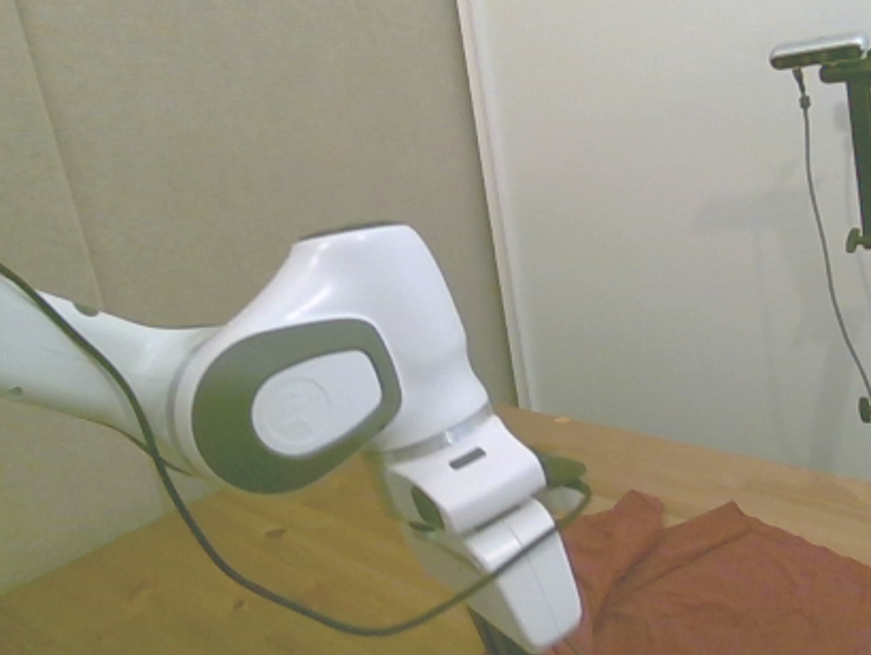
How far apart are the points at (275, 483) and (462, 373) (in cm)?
12.7
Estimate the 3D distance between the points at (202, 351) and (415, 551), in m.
0.245
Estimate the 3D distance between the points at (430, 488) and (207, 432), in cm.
12.2
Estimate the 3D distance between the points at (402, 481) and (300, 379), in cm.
9.6
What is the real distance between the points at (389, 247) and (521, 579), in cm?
19.9
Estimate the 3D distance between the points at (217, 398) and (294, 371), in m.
0.038
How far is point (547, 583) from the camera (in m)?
0.456
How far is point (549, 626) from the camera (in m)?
0.455
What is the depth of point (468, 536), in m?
0.456
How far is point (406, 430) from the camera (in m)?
0.484
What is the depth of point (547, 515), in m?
0.467
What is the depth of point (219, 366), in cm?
41.7
